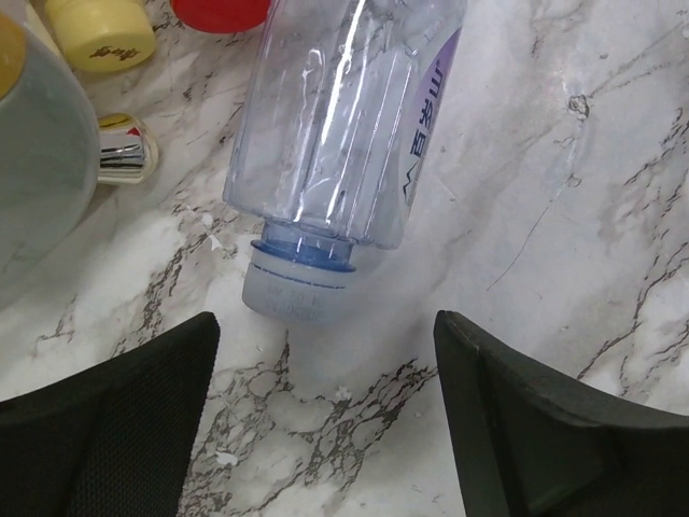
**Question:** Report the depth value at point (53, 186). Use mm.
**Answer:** approximately 125 mm

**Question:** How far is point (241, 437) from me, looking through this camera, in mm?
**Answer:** approximately 183 mm

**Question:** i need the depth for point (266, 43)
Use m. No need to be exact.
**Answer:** approximately 0.13 m

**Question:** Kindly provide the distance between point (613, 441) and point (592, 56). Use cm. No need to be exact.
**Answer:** approximately 15 cm

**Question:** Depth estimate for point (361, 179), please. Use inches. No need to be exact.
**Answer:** approximately 5 in

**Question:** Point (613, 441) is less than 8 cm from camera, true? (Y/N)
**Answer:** Y

